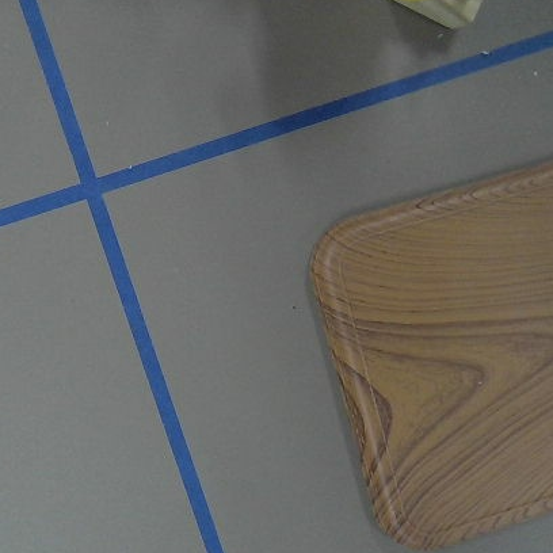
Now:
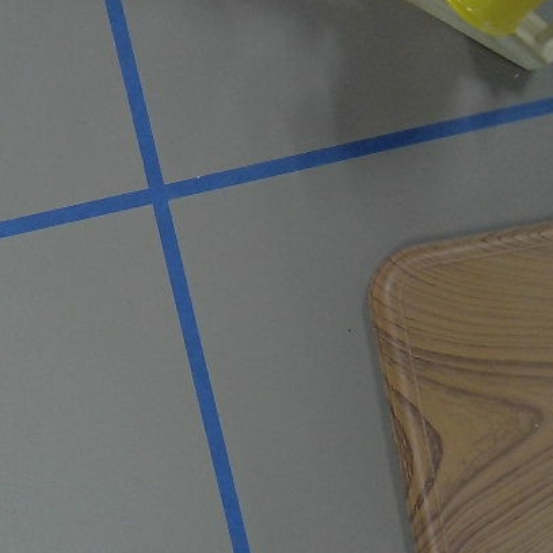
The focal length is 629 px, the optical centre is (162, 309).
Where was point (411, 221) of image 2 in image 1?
[346, 193]
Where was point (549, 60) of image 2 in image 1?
[471, 18]
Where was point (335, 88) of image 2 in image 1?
[261, 64]
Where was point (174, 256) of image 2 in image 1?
[113, 250]
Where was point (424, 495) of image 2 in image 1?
[378, 459]
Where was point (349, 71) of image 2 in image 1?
[273, 44]
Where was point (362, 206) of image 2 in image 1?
[297, 182]
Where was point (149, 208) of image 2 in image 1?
[84, 203]
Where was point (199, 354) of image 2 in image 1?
[149, 345]
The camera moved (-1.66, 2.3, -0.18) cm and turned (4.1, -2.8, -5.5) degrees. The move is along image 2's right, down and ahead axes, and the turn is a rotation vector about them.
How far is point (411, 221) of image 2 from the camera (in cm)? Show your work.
Same point in image 1: (346, 193)
Lens distortion: small
Corrected for the turn = (346, 193) rotated by (-4.1, 2.8, 5.5) degrees = (386, 257)
Shift in y = 257 - 221 = 36 px
Pixels from centre = 257 - 309 = -52 px
Depth = (focal length · move down - pixels from centre · move ahead) / shift = (629 · 2.3 - (-52) · (-0.18)) / 36 = (1446.7 - 9.36) / 36 = 1437.34 / 36 = 39.9 cm
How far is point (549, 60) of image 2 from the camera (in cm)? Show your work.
Same point in image 1: (471, 18)
Lens distortion: small
Corrected for the turn = (471, 18) rotated by (-4.1, 2.8, 5.5) degrees = (525, 96)
Shift in y = 96 - 60 = 36 px
Pixels from centre = 96 - 309 = -213 px
Depth = (focal length · move down - pixels from centre · move ahead) / shift = (629 · 2.3 - (-213) · (-0.18)) / 36 = (1446.7 - 38.34) / 36 = 1408.36 / 36 = 39.1 cm
